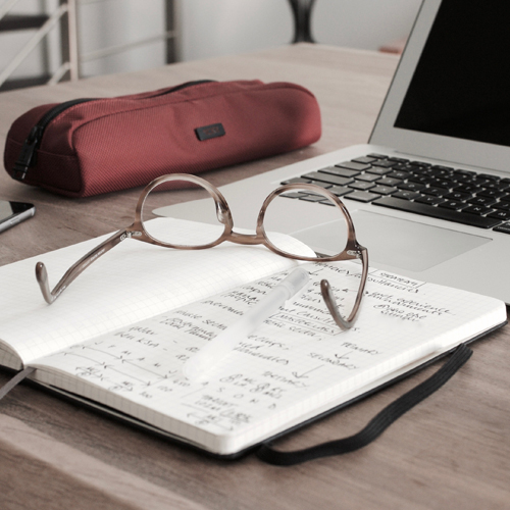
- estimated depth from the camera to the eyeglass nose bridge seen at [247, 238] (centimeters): 61.7
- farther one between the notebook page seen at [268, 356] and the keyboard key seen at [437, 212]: keyboard key
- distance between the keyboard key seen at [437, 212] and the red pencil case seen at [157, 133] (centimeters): 21.0
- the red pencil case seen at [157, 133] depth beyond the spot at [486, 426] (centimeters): 29.7
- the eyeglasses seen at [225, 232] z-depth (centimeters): 61.7
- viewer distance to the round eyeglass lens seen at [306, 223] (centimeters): 69.7
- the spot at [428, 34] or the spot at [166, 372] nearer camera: spot at [166, 372]
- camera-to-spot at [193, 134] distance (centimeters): 81.6
